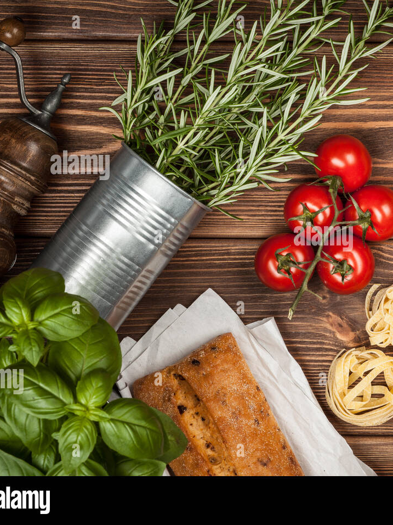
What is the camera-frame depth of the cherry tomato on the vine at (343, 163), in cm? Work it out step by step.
Opposite edges: (313, 161), (371, 161)
Physical span across the line of sight: about 3.8 cm
Span in pixels = 371 - 313 = 58 px
Focal length: about 910 px
Depth = focal length * physical span / span in pixels = 910 * 3.8 / 58 = 59.6 cm
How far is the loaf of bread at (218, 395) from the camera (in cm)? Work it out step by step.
Opposite edges: (225, 333), (299, 476)
Physical span across the line of sight: about 10.7 cm
Span in pixels = sqrt((299 - 225)^2 + (476 - 333)^2) = 161 px
Depth = focal length * physical span / span in pixels = 910 * 10.7 / 161 = 60.5 cm
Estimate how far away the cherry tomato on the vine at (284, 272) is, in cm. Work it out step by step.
Opposite edges: (254, 256), (314, 256)
Physical span across the line of sight: about 3.9 cm
Span in pixels = 314 - 254 = 60 px
Depth = focal length * physical span / span in pixels = 910 * 3.9 / 60 = 59.1 cm
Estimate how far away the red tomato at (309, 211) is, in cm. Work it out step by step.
Opposite edges: (283, 208), (334, 208)
Physical span across the line of sight: about 3.4 cm
Span in pixels = 334 - 283 = 51 px
Depth = focal length * physical span / span in pixels = 910 * 3.4 / 51 = 60.7 cm
